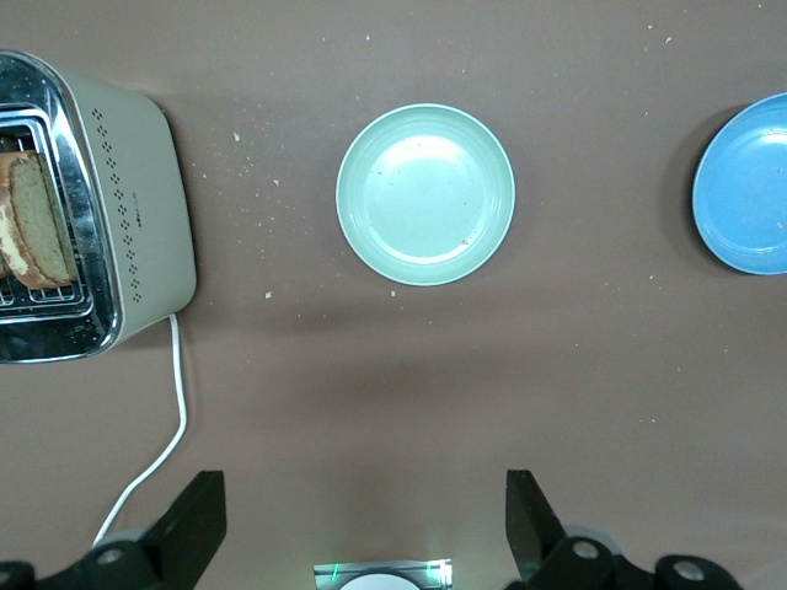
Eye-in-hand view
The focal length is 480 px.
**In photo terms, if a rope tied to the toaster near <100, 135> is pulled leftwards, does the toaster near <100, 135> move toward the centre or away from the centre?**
away from the centre

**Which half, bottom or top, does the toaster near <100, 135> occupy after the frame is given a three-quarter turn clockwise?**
bottom

